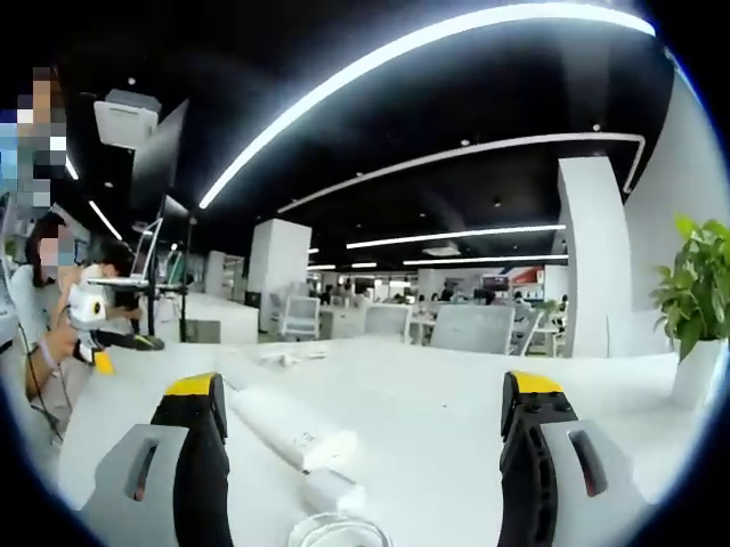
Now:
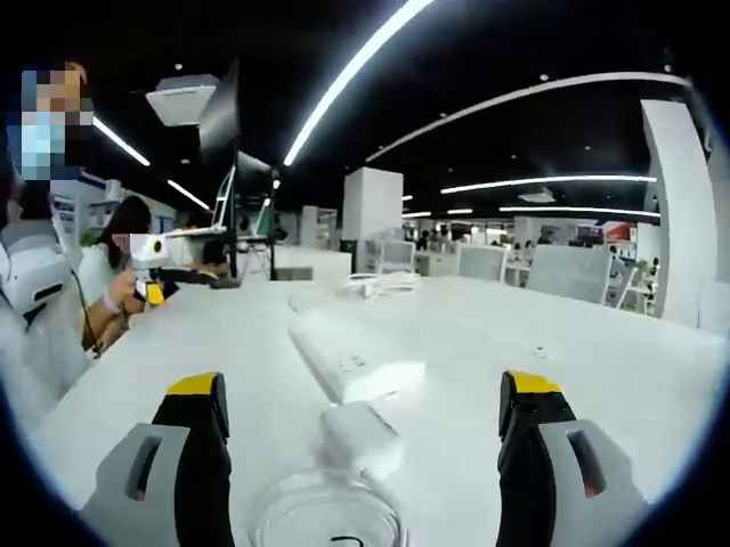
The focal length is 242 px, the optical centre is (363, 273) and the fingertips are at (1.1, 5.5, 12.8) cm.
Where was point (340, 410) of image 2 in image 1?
[315, 476]
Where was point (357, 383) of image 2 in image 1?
[311, 454]
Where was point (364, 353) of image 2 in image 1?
[309, 429]
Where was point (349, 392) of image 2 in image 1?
[307, 461]
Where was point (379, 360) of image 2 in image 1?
[324, 436]
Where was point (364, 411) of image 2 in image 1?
[329, 473]
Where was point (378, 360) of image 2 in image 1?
[323, 436]
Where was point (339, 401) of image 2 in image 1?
[302, 469]
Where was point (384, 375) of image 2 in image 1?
[331, 446]
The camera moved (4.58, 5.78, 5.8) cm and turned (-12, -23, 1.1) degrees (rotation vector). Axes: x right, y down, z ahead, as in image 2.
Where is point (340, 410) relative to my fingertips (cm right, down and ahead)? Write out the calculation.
Same point in image 1: (315, 476)
Lens distortion: too large to triangulate
Depth by eye ≈ 13.5 cm
Right of the camera ≈ -1.5 cm
Down from the camera ≈ 8.7 cm
From the fingertips = (right, down, depth) - fingertips = (-1.5, 8.7, 13.5) - (1.1, 5.5, 12.8) = (-2.6, 3.2, 0.7) cm
Between the fingers? no
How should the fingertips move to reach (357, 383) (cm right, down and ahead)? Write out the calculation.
Same point in image 1: (311, 454)
Lens distortion: too large to triangulate
Depth by eye ≈ 18.9 cm
Right of the camera ≈ -0.5 cm
Down from the camera ≈ 9.3 cm
From the fingertips = (right, down, depth) - fingertips = (-0.5, 9.3, 18.9) - (1.1, 5.5, 12.8) = (-1.6, 3.8, 6.1) cm
Between the fingers? no
